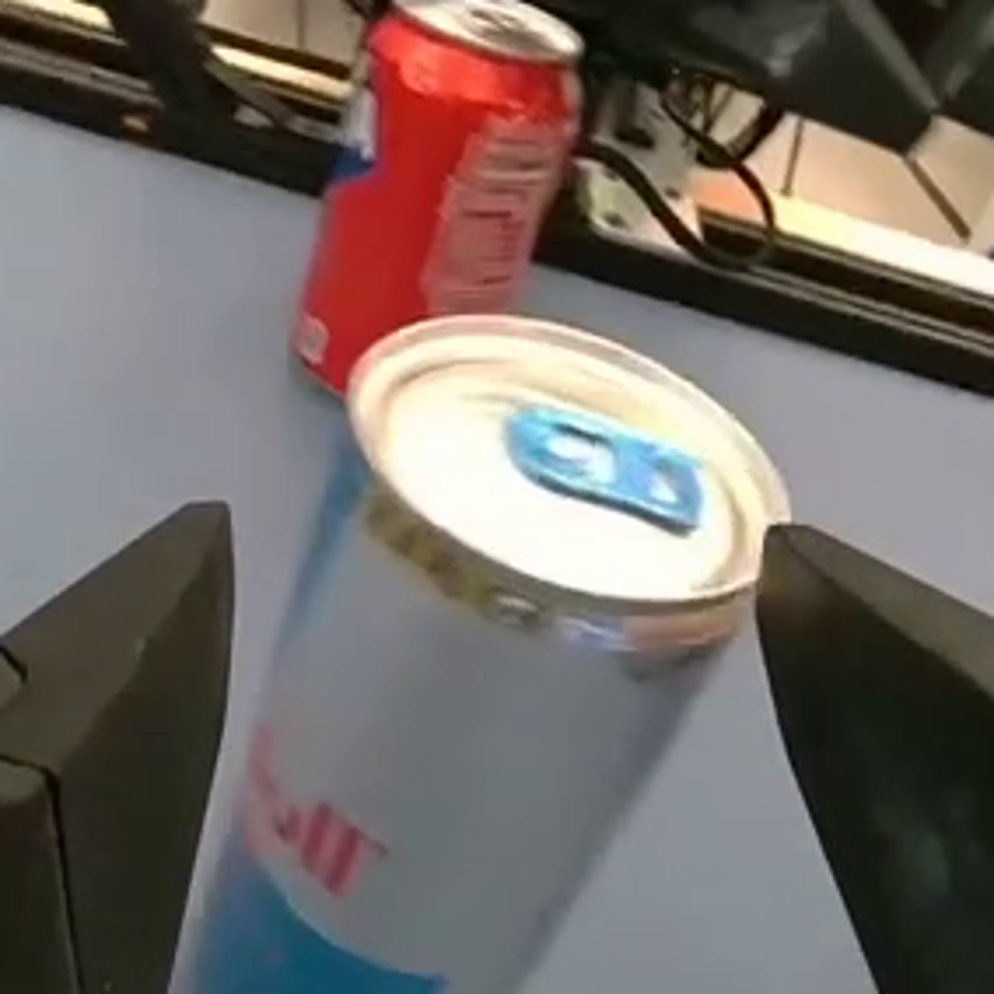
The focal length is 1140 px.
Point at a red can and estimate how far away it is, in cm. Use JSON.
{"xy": [463, 103], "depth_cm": 30.2}
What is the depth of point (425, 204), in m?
0.315
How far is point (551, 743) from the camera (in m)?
0.122
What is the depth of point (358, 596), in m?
0.123
